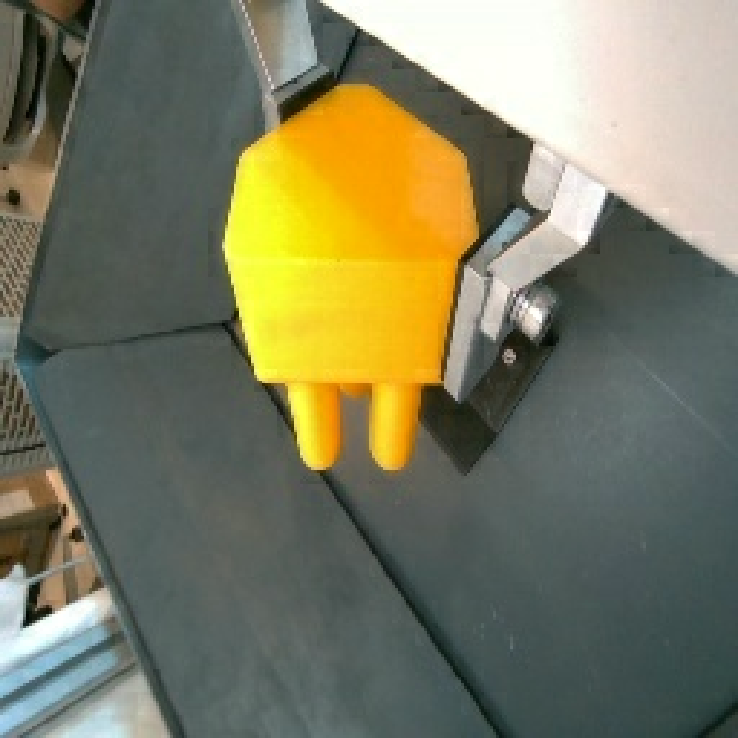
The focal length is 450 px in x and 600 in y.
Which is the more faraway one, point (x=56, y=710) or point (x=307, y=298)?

point (x=56, y=710)

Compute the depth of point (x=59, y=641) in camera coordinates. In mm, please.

approximately 424mm

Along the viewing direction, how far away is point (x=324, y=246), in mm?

approximately 113mm

